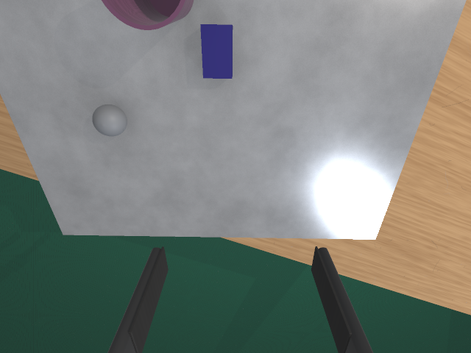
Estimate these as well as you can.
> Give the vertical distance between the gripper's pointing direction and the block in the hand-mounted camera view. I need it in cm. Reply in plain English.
Offset is 9.1 cm up.
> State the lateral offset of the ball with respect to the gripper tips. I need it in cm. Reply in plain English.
13.8 cm to the left, roughly.
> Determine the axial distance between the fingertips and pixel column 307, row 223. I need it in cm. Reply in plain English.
Close to 20.8 cm.
